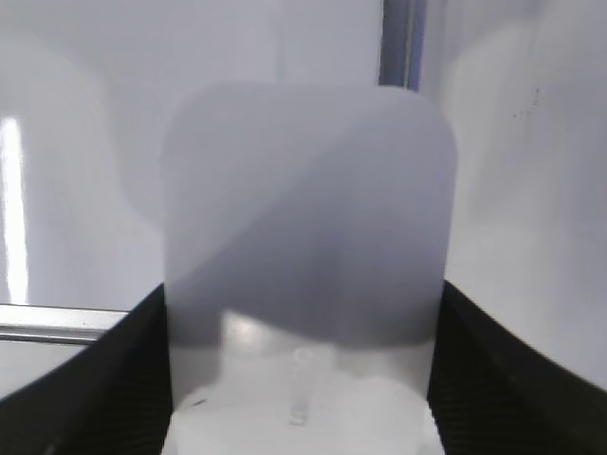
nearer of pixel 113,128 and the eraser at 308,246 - the eraser at 308,246
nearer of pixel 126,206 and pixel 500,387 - pixel 500,387
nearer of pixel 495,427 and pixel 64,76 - pixel 495,427
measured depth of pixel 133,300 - 240 mm
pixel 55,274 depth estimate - 240 mm
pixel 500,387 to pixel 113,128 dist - 207 mm
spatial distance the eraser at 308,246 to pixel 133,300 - 173 mm
